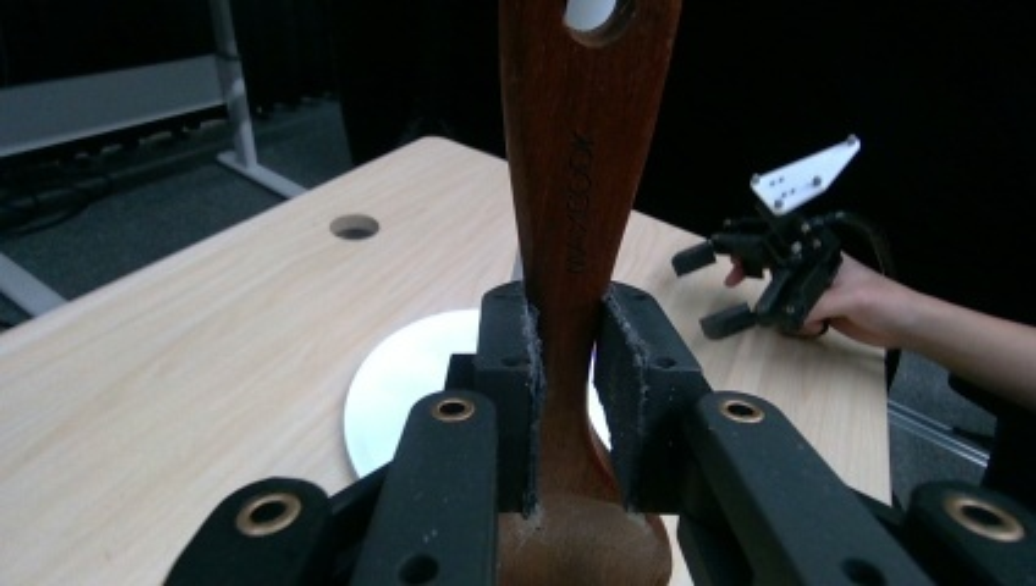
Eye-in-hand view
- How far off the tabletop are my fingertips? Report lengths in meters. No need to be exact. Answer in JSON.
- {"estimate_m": 0.24}
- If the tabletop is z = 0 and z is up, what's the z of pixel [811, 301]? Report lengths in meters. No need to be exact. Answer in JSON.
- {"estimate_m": 0.08}
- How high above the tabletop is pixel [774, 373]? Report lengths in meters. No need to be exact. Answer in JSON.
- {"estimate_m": 0.00}
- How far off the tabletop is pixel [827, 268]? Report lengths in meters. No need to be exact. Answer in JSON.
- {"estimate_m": 0.11}
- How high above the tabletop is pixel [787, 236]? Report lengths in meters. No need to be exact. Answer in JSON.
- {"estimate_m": 0.11}
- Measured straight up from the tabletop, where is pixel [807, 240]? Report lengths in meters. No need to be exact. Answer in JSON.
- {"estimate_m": 0.12}
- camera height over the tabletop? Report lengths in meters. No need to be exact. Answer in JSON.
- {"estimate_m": 0.31}
